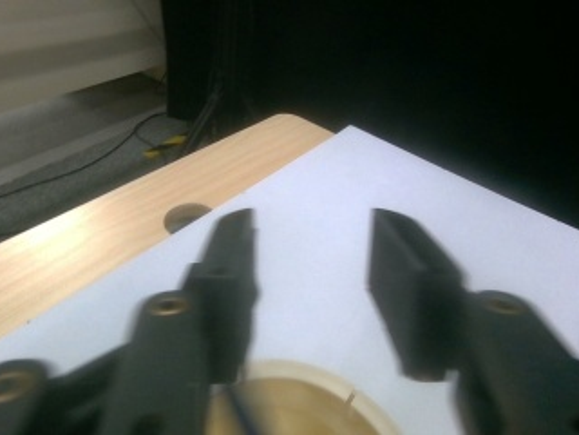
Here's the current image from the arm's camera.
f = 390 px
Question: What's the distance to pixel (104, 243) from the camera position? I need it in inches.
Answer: 12.6 inches

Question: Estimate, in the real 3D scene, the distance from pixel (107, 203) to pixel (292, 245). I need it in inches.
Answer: 6.9 inches

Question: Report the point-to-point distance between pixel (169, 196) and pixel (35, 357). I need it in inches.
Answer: 7.3 inches

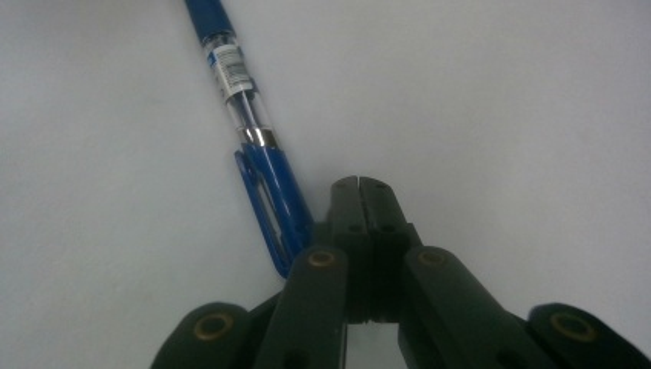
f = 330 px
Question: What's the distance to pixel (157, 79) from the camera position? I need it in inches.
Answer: 4.3 inches

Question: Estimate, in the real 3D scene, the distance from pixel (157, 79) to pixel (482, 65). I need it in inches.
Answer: 5.0 inches

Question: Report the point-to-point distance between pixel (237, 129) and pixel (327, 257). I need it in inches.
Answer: 2.5 inches

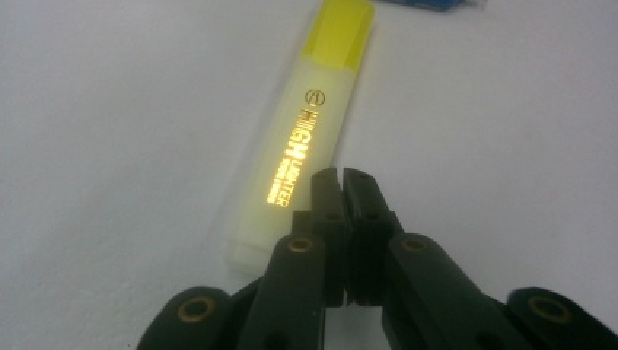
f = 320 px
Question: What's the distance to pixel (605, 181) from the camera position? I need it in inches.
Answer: 5.2 inches

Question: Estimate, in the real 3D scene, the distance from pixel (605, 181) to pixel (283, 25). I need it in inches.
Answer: 6.2 inches

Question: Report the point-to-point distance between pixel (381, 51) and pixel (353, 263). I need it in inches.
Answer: 4.2 inches

